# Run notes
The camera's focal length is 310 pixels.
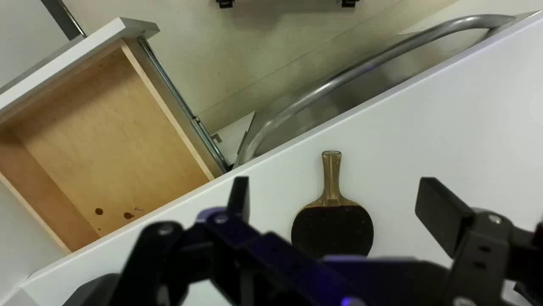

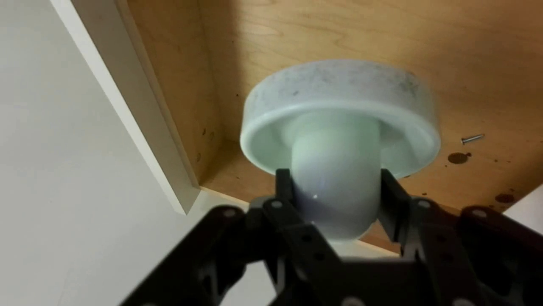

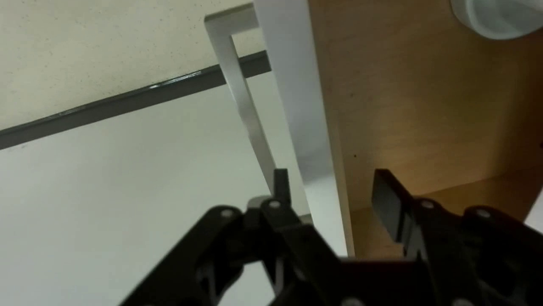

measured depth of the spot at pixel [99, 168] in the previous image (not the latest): 0.54 m.
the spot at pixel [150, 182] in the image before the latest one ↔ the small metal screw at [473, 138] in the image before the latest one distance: 0.46 m.
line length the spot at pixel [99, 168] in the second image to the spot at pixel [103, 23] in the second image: 0.38 m.
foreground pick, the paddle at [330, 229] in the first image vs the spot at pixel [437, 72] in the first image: The spot at pixel [437, 72] in the first image.
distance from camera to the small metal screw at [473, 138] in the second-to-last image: 0.31 m.
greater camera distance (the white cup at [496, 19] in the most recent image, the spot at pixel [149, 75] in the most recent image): The spot at pixel [149, 75] in the most recent image.
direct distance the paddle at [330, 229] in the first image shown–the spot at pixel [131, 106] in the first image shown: 0.49 m.
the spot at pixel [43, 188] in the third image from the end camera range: 0.70 m.
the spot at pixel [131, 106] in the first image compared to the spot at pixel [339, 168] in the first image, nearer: The spot at pixel [339, 168] in the first image.
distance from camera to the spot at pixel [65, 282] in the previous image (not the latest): 0.46 m.
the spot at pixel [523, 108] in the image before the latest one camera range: 0.27 m.
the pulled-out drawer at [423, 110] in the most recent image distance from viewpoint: 0.28 m.
